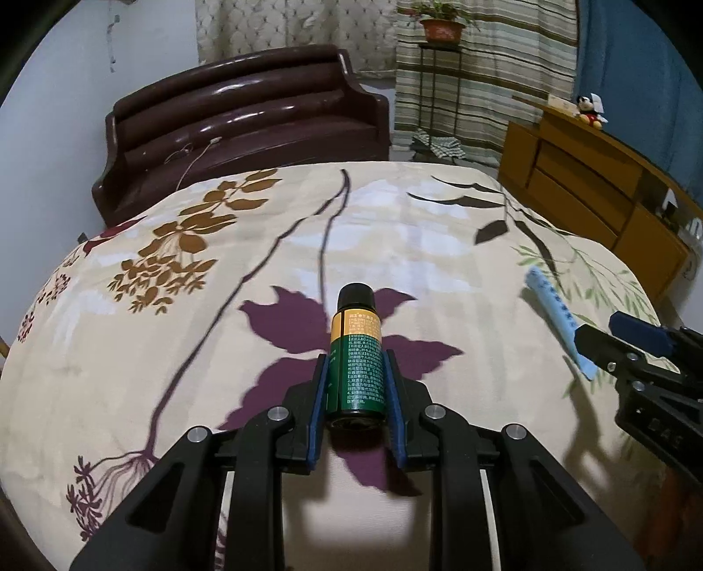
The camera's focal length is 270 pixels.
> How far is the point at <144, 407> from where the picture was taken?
About 11.4 cm.
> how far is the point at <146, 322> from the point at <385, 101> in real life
About 176.6 cm.
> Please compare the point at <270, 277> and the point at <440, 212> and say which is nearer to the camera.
The point at <270, 277>.
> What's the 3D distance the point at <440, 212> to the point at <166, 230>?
About 30.4 cm.
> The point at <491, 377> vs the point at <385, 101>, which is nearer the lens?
The point at <491, 377>.
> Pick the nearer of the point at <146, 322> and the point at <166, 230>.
The point at <146, 322>.
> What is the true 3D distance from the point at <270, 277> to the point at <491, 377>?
About 15.7 cm.
